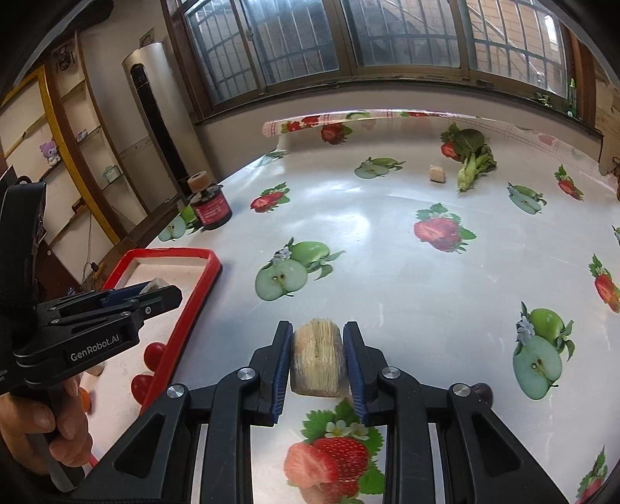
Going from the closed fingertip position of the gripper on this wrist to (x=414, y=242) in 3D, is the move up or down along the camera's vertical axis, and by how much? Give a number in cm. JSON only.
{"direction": "up", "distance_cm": 6.3}

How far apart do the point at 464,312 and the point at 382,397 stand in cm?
14.8

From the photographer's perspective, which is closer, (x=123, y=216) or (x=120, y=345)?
(x=120, y=345)

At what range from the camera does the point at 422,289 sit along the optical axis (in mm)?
202

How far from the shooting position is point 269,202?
1.238 ft

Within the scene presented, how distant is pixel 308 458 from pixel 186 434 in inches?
4.48

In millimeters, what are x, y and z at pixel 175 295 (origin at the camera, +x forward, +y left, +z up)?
(169, 114, -23)

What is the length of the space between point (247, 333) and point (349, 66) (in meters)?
1.409

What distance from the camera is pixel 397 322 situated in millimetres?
186

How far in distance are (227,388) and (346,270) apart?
184mm

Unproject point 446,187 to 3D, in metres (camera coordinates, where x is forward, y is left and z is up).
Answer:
(0.307, -0.197, 0.120)

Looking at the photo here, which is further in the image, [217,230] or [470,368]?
[217,230]

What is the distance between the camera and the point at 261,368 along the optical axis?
83mm

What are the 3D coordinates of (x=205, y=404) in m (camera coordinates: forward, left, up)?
(0.063, 0.036, -0.045)

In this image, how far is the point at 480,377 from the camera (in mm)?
134

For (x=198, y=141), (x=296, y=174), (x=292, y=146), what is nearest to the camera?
(x=296, y=174)

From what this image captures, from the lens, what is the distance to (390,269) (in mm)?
226

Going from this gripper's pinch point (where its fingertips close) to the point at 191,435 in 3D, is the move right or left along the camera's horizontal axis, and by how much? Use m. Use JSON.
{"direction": "left", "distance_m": 0.043}

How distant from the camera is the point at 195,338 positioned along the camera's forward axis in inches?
8.62

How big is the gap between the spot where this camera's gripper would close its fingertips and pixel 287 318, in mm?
90

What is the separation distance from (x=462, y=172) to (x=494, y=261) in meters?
0.162

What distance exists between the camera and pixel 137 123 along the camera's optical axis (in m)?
1.344

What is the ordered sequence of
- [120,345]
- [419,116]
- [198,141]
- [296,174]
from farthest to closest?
[198,141] > [296,174] > [419,116] > [120,345]

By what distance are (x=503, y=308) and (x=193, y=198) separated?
436mm

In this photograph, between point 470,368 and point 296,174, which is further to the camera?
point 296,174

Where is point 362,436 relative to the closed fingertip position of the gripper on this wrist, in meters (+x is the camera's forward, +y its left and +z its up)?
(0.002, -0.030, -0.079)

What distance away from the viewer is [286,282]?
0.245m
